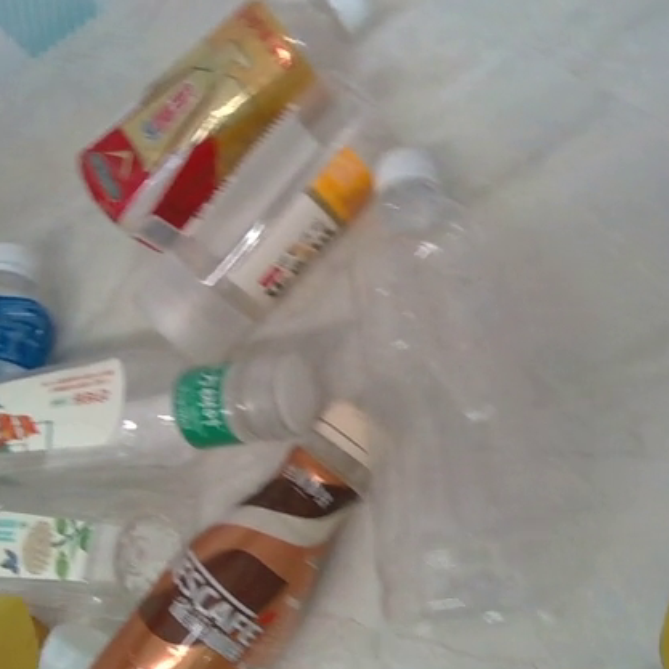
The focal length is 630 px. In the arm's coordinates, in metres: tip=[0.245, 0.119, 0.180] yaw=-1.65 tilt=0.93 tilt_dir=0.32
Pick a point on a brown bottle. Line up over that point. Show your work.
Brown bottle: at (233, 610)
Going straight down, the gripper lands at: (556, 630)
Offset right in the image: about -0.111 m
Offset up in the image: about 0.008 m
Image right, in the arm's axes = (cos(yaw), sin(yaw)) = (cos(-1.65), sin(-1.65)) = (-0.079, -0.997)
Image up, in the arm's axes = (-sin(yaw), cos(yaw)) = (0.997, -0.079)
Move = offset right * image right + offset up * image up = -0.111 * (-0.079, -0.997) + 0.008 * (0.997, -0.079) = (0.017, 0.110) m
New position = tip + move = (0.245, 0.119) + (0.017, 0.110) = (0.262, 0.229) m
Length of the move = sqrt(0.017^2 + 0.110^2) = 0.111 m
Lined up before the move (within 0.02 m)? 0.111 >= 0.02, so no
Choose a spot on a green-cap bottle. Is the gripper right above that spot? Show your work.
Green-cap bottle: at (207, 406)
Going straight down, the gripper lands at: (556, 630)
Offset right in the image: about -0.132 m
Offset up in the image: about 0.095 m
Image right, in the arm's axes = (cos(yaw), sin(yaw)) = (cos(-1.65), sin(-1.65)) = (-0.079, -0.997)
Image up, in the arm's axes = (-sin(yaw), cos(yaw)) = (0.997, -0.079)
Move = offset right * image right + offset up * image up = -0.132 * (-0.079, -0.997) + 0.095 * (0.997, -0.079) = (0.105, 0.124) m
New position = tip + move = (0.245, 0.119) + (0.105, 0.124) = (0.350, 0.243) m
Length of the move = sqrt(0.105^2 + 0.124^2) = 0.162 m
Lined up (within 0.02 m)? 0.162 >= 0.02, so no
